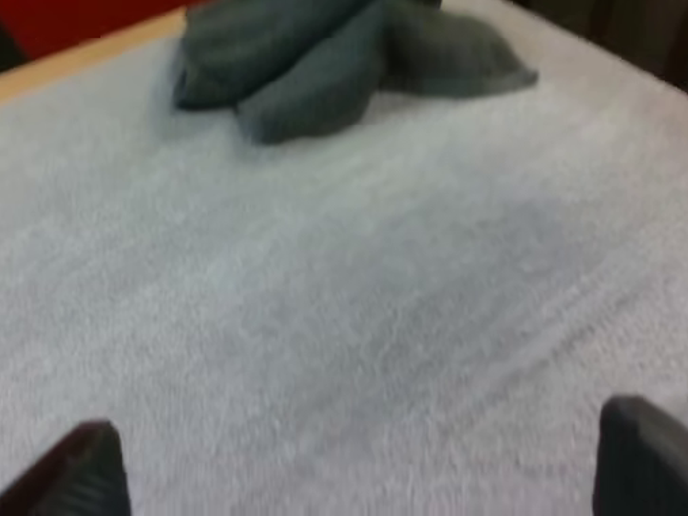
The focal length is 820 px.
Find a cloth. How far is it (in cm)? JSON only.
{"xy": [293, 50], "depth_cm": 61.6}
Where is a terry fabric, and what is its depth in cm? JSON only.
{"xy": [391, 318], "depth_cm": 46.1}
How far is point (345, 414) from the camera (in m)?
0.42
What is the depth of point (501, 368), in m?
0.44
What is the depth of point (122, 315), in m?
0.46
